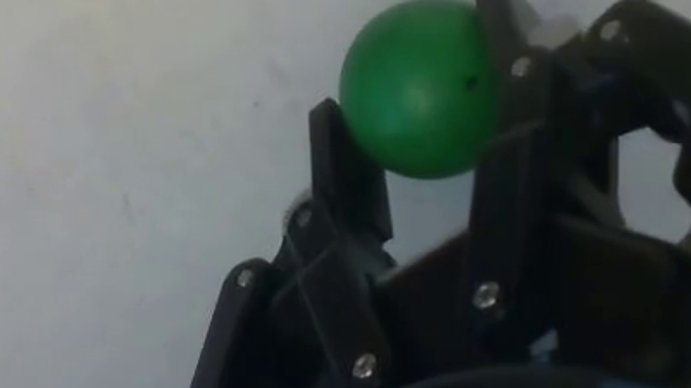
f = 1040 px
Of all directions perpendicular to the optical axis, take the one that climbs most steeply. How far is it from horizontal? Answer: around 38 deg
